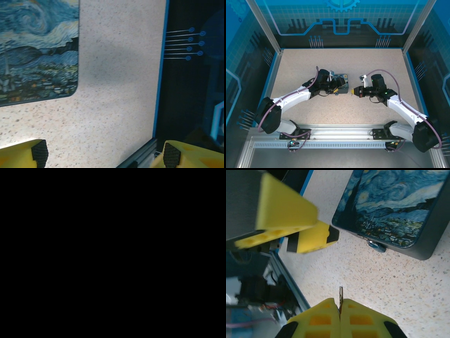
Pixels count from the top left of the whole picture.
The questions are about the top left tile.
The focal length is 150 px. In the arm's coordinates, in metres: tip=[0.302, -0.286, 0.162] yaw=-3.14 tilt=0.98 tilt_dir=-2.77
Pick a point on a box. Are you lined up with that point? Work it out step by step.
Box: pixel (25, 50)
Going straight down, the gripper lands at: (5, 108)
Gap right in the picture ≈ -0.008 m (measured in the arm's xy plane; from this camera angle, the point appears right of the landing spot)
Gap up in the picture ≈ 0.063 m
Picture right, in the arm's axes = (cos(yaw), sin(yaw)) = (cos(-3.14), sin(-3.14)) = (-1.000, -0.002)
Picture up, in the arm's axes = (-sin(yaw), cos(yaw)) = (0.002, -1.000)
Move = gap right × picture right + gap up × picture up = -0.008 × (-1.000, -0.002) + 0.063 × (0.002, -1.000) = (0.008, -0.063) m
Target = tip + move = (0.302, -0.286) + (0.008, -0.063) = (0.310, -0.349) m
Length of the move = √(0.008² + (-0.063)²) = 0.064 m
Lined up (within 0.02 m)? 0.064 ≥ 0.02, so no
